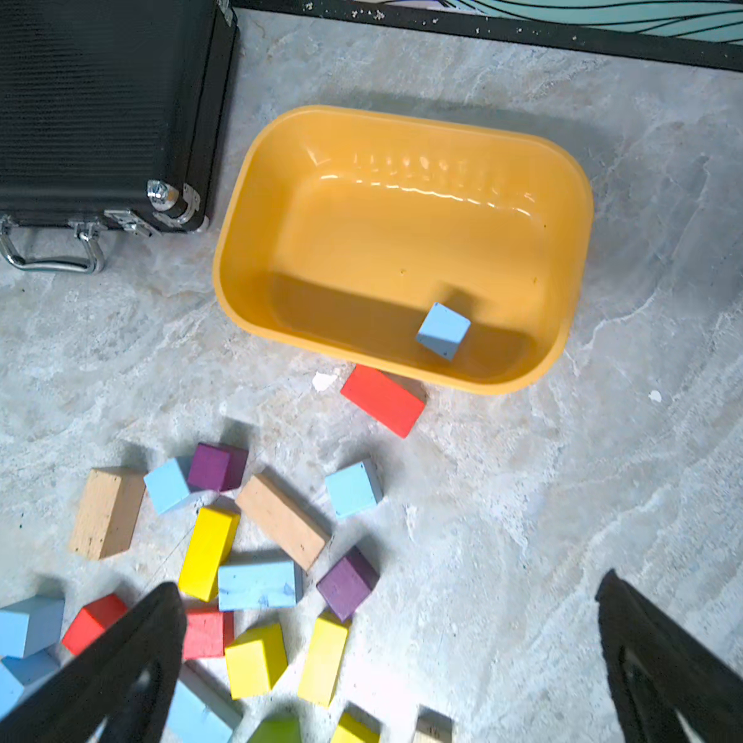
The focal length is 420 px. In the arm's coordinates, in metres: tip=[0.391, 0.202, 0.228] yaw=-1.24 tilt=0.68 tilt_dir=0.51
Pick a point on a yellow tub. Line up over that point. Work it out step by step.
Yellow tub: at (249, 192)
Spot straight below the gripper: (425, 504)
Gap right in the picture ≈ -0.131 m
Gap up in the picture ≈ 0.218 m
Picture right, in the arm's axes = (cos(yaw), sin(yaw)) = (cos(-1.24), sin(-1.24)) = (0.325, -0.946)
Picture up, in the arm's axes = (-sin(yaw), cos(yaw)) = (0.946, 0.325)
Move = gap right × picture right + gap up × picture up = -0.131 × (0.325, -0.946) + 0.218 × (0.946, 0.325) = (0.164, 0.195) m
Target = tip + move = (0.391, 0.202) + (0.164, 0.195) = (0.555, 0.397) m
Distance to move = √(0.164² + 0.195²) = 0.255 m
Lined up before moving (within 0.02 m)? 0.255 ≥ 0.02, so no
